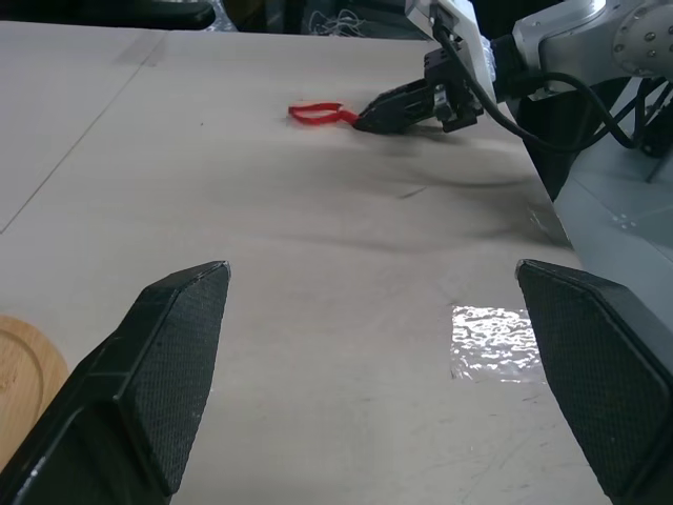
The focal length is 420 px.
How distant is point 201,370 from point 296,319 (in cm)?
15.4

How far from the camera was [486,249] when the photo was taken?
0.28 metres

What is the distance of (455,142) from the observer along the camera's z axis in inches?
14.30

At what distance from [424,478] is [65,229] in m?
0.27

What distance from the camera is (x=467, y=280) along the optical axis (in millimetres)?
257

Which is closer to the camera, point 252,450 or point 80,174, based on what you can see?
point 252,450

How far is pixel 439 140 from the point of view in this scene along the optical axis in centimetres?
36.4

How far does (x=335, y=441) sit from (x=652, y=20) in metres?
0.31

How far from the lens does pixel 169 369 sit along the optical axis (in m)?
0.07

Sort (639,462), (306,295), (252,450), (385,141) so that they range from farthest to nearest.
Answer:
(385,141)
(306,295)
(252,450)
(639,462)

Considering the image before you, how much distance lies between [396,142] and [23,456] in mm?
346

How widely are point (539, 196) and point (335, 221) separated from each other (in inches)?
6.35

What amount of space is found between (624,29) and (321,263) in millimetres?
250

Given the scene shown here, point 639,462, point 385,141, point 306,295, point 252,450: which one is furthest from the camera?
point 385,141

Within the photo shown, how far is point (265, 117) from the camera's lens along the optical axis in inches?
15.11

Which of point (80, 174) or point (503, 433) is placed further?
point (80, 174)

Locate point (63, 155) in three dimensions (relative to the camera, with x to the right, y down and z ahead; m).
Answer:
(-0.225, -0.082, 0.337)

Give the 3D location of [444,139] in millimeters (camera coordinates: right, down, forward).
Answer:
(95, -102, 365)

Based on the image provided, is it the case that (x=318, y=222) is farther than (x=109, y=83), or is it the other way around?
(x=109, y=83)

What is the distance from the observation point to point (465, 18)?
0.901ft

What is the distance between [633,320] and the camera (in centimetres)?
6.5

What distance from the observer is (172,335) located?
71mm

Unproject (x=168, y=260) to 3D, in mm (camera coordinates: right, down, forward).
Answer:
(-106, 4, 261)
